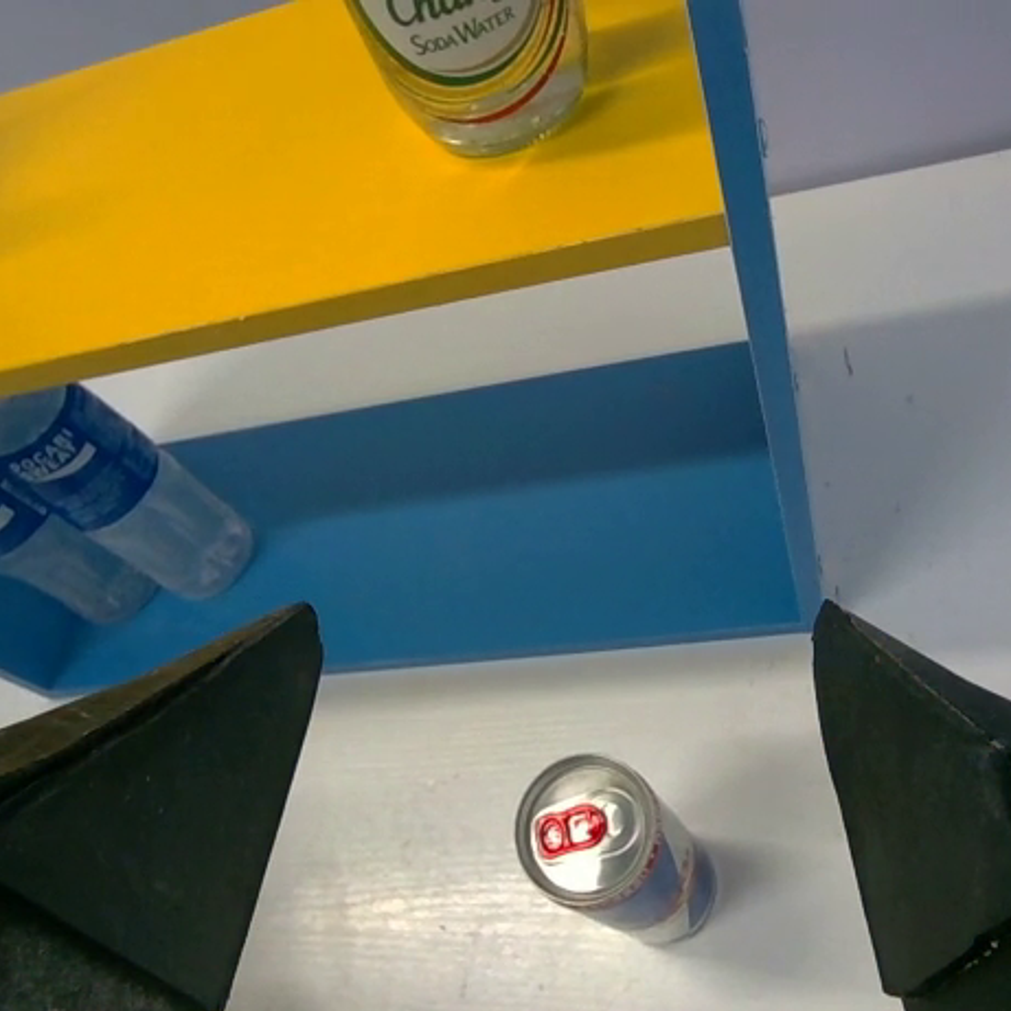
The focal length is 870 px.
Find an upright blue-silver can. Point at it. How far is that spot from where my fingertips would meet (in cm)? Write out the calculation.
Where the fingertips would meet: pixel (561, 629), depth ≈ 14.9 cm
Upright blue-silver can: pixel (615, 845), depth ≈ 29.3 cm
Forward = object depth - fingertip depth = 29.3 - 14.9 = 14.4 cm
Right of the fingertips ≈ 1.3 cm
Down from the fingertips ≈ 9.1 cm
Total distance = sqrt(forward^2 + right^2 + down^2) = sqrt(14.4^2 + 1.3^2 + 9.1^2) = 17.1 cm
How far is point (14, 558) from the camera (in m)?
0.504
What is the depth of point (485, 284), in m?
0.254
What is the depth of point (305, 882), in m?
0.457
